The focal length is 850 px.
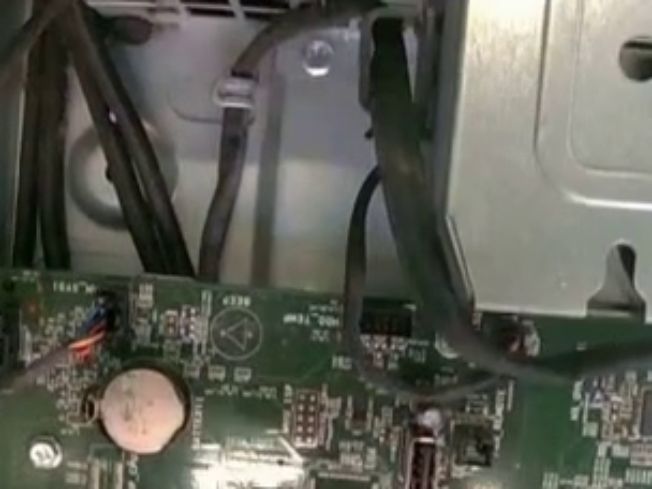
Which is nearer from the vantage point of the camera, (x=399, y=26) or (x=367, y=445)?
(x=399, y=26)

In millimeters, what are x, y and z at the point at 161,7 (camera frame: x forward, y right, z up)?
(194, -38, 54)

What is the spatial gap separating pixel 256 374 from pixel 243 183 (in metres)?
0.05

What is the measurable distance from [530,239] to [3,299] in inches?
5.31

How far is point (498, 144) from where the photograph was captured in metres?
0.12

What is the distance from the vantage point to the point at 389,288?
0.700 feet

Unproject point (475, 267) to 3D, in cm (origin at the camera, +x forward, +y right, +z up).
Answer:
(11.9, 2.0, -0.3)

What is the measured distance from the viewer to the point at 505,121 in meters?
0.12

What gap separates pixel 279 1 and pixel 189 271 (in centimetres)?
7.1

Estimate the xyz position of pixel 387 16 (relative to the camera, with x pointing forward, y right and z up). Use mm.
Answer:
(140, 10, 37)

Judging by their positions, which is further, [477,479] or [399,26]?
[477,479]

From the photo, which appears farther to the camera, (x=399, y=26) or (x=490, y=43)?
(x=399, y=26)

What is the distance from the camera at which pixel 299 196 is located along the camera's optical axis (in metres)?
0.22

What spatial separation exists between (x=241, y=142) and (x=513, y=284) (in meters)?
0.11

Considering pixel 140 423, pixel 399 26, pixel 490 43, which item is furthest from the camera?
pixel 140 423

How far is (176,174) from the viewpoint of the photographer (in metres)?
0.22

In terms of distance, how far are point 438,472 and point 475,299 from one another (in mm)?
97

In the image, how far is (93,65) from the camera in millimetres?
203

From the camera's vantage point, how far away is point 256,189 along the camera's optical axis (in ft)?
0.71

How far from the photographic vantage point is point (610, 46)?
11.7 centimetres

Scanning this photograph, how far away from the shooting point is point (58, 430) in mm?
204

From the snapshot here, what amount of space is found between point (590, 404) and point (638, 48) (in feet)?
0.36

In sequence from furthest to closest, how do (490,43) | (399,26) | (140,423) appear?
(140,423) > (399,26) > (490,43)
